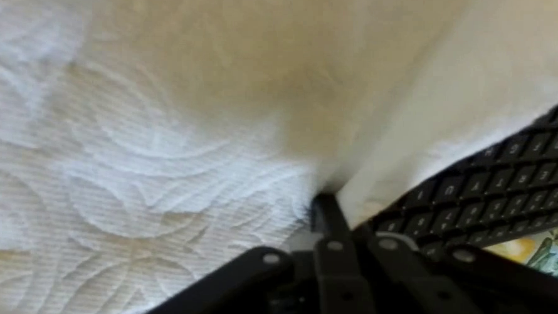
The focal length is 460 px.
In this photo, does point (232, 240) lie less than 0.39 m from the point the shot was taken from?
yes
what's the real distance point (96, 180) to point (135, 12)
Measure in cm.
5.2
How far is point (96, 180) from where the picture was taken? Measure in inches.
5.5
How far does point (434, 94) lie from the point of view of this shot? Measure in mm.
163
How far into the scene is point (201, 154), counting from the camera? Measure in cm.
15.0
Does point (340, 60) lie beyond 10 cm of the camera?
yes
